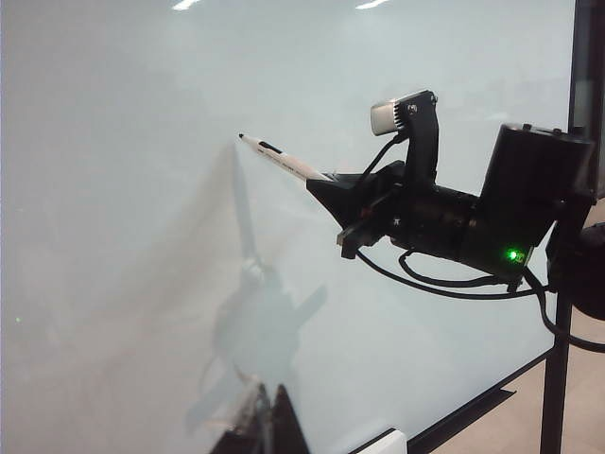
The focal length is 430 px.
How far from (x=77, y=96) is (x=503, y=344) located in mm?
824

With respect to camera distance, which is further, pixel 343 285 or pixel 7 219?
pixel 343 285

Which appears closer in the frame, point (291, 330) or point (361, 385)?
point (291, 330)

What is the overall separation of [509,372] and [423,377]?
10.15 inches

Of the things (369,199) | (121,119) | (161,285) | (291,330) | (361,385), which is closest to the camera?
(369,199)

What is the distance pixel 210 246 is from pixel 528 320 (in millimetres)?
709

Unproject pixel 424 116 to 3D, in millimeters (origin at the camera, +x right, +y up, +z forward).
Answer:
(89, 87, 334)

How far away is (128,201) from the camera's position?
42.6cm

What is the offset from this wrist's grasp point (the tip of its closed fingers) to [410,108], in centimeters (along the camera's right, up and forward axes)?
(8.5, 12.8, 22.9)

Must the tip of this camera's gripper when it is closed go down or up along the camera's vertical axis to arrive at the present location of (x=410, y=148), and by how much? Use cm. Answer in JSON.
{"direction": "up", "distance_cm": 10.0}

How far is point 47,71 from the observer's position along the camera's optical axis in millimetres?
370

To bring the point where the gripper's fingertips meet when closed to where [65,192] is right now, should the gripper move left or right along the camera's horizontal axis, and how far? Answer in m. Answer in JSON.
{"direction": "left", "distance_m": 0.215}

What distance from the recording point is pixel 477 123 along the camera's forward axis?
0.685 m

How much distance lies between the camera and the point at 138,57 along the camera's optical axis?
405 mm

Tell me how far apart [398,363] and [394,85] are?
1.399 ft

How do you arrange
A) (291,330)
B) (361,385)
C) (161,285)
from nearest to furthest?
(161,285)
(291,330)
(361,385)

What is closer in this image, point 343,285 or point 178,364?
point 178,364

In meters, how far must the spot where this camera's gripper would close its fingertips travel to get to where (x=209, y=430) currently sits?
0.495

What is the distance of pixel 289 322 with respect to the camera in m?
0.563

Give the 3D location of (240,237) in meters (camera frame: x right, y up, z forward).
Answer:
(-0.082, -0.011, 0.501)

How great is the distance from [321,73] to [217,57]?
0.131 metres

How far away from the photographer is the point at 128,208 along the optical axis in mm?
427

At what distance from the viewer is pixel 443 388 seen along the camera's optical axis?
770 millimetres

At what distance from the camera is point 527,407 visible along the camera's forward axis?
1.740 meters

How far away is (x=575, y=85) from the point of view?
2.640ft

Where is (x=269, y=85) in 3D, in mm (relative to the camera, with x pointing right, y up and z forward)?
(-46, 161, 484)

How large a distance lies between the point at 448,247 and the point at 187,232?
0.273 meters
